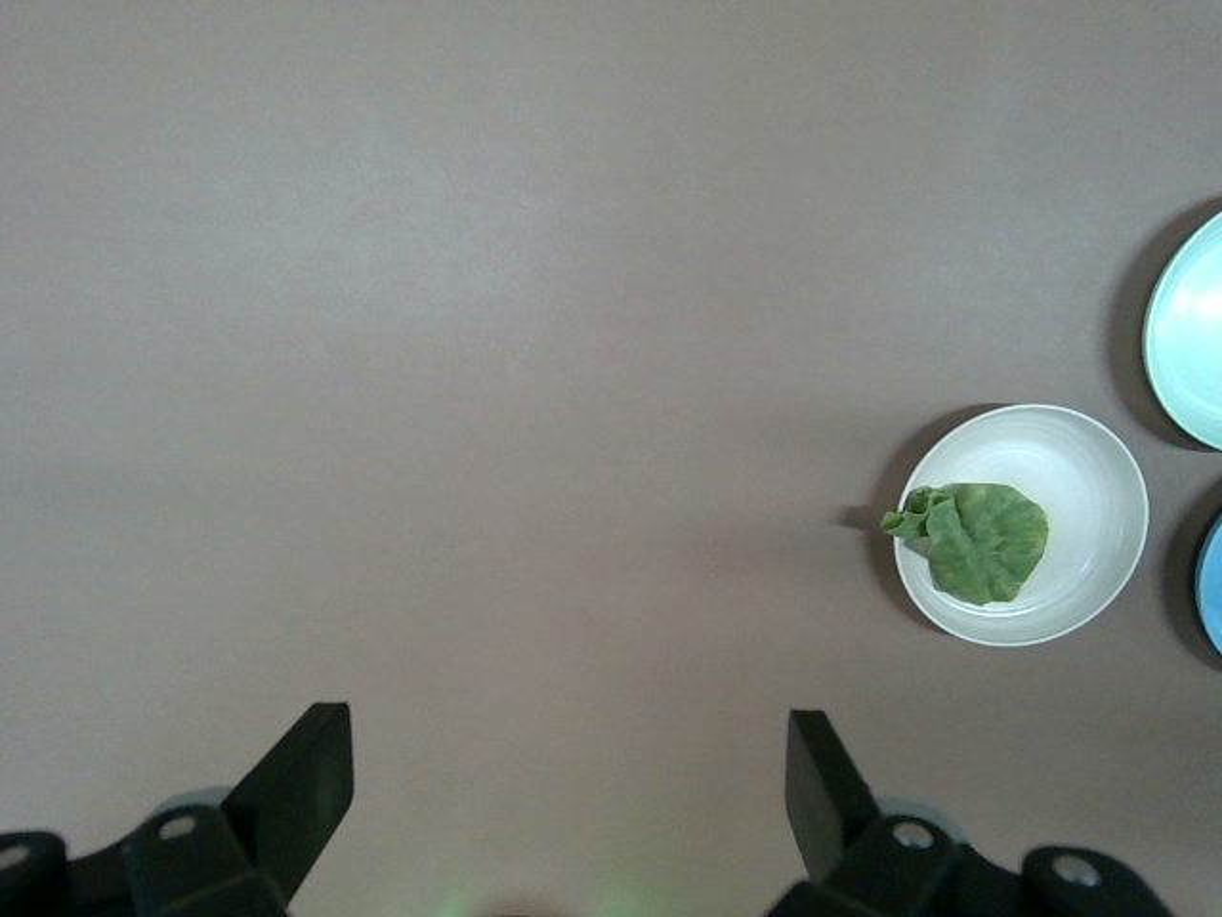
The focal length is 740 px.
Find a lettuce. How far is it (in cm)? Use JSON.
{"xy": [982, 535], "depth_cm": 58.3}
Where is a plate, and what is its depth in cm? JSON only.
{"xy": [1045, 449], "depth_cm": 58.1}
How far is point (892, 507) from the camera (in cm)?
60.0
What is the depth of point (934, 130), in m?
0.541
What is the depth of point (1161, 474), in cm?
58.9
